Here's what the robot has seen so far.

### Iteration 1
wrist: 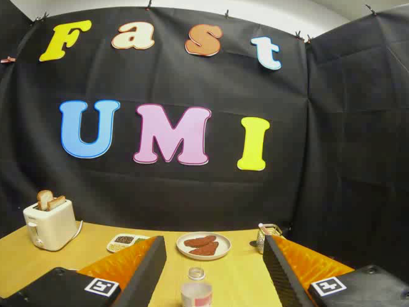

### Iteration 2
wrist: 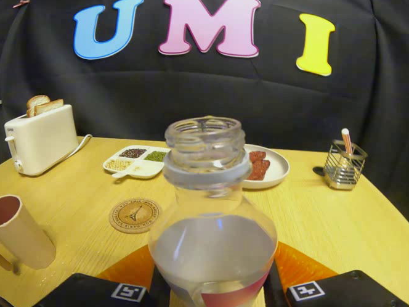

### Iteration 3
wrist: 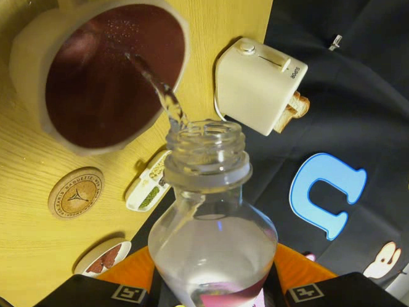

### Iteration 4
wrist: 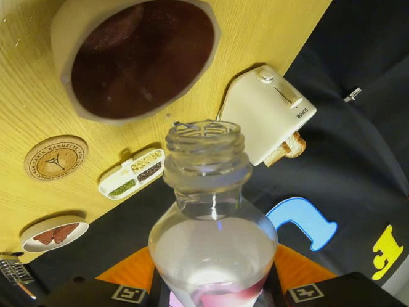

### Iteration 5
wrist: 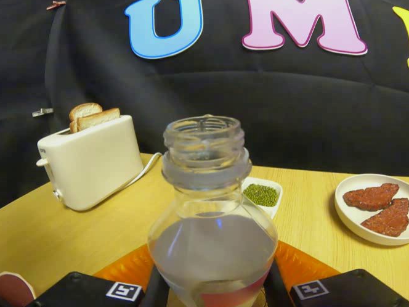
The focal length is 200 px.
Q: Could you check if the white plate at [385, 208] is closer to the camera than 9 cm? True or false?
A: False
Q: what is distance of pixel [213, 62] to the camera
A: 50.3 cm
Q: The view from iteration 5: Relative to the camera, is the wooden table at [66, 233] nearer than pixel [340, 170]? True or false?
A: True
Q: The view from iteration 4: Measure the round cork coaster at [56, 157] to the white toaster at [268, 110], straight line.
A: 34.1 cm
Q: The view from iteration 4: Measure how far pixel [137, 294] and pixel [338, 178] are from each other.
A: 87.0 cm
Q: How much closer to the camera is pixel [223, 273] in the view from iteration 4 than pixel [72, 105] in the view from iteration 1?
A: 73.8 cm
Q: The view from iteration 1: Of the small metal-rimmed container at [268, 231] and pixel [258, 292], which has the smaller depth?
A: Pixel [258, 292]
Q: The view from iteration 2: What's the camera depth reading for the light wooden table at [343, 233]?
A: 24.1 cm
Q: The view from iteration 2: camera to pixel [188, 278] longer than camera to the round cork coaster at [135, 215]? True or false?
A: False
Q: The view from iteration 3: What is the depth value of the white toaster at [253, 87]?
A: 33.3 cm
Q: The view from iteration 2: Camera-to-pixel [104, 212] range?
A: 30.7 cm
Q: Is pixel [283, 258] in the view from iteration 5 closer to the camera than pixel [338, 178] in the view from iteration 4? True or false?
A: True
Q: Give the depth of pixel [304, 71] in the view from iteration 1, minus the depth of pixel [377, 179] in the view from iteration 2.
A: 42.9 cm
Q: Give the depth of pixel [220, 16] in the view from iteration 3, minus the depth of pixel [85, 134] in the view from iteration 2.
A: -47.9 cm
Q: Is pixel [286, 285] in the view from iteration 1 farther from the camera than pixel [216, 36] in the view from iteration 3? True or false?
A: False
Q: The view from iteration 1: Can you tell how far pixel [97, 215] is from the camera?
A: 84.3 cm
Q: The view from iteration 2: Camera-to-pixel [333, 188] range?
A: 36.6 cm
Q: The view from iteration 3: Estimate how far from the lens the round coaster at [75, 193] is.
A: 21.3 cm
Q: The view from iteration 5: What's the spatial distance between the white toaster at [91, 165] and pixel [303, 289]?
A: 38.2 cm
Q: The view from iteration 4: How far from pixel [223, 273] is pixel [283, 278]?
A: 3.2 cm
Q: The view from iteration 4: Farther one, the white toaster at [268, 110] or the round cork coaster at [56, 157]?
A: The white toaster
